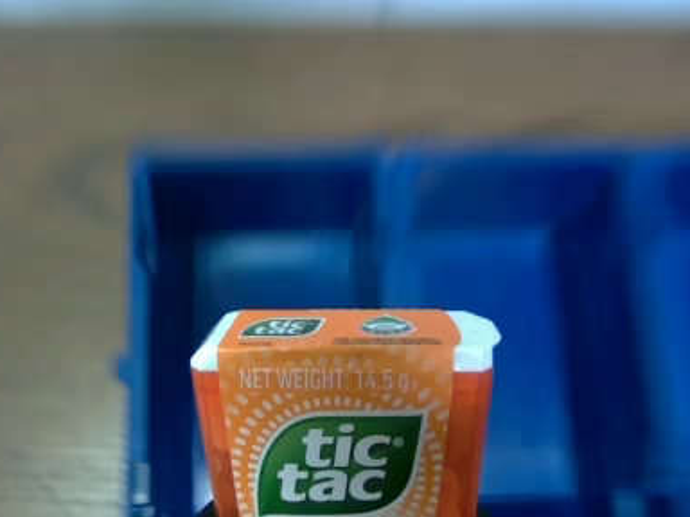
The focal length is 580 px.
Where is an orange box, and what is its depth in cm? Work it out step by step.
Location: (342, 392)
Opposite edges: (211, 478), (478, 478)
Span in the image = 478 - 211 = 267 px
Actual span: about 3.5 cm
Depth = focal length * actual span / span in the image = 580 * 3.5 / 267 = 7.6 cm
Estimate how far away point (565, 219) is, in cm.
28.3
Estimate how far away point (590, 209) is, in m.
0.26
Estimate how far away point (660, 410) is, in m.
0.21
